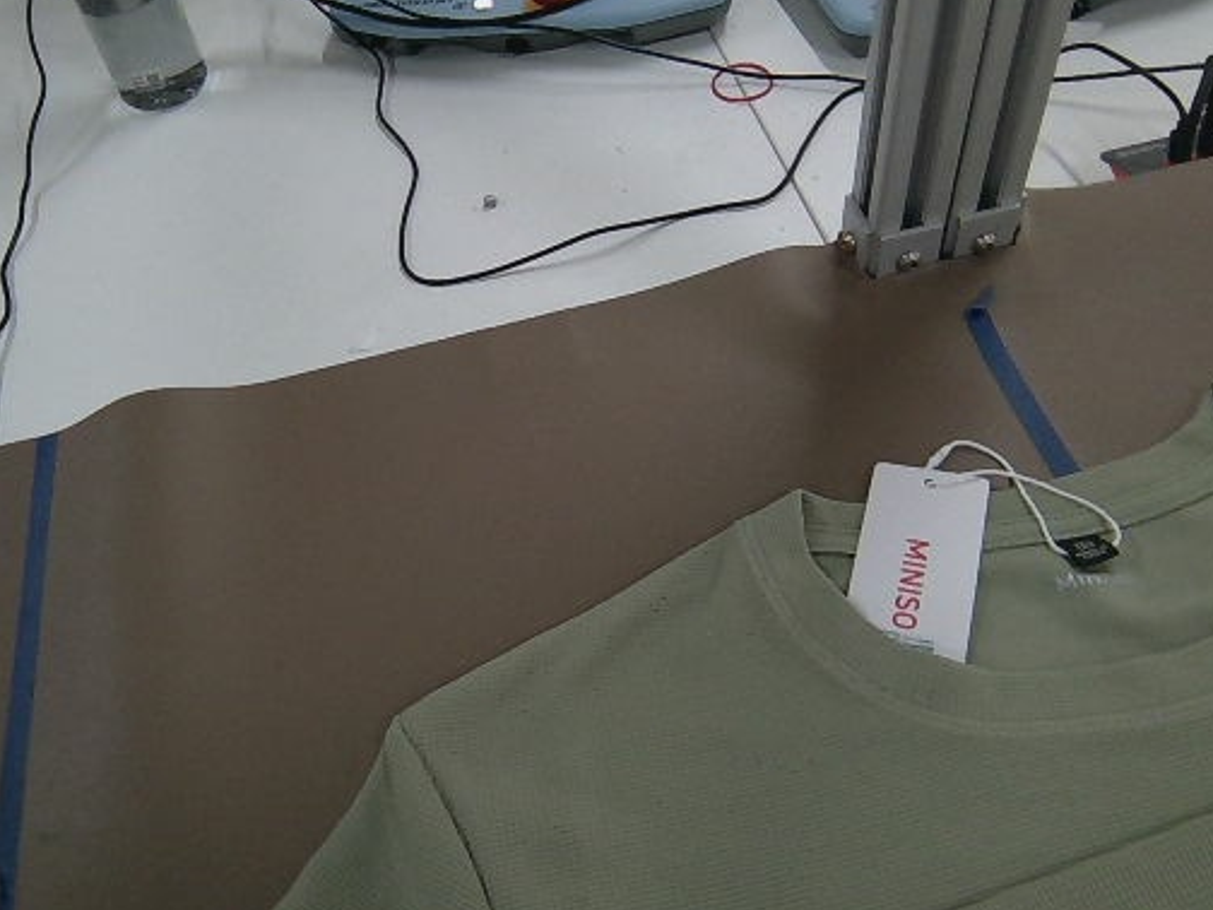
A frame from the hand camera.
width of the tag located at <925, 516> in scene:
4.1cm
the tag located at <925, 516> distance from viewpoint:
40.4cm
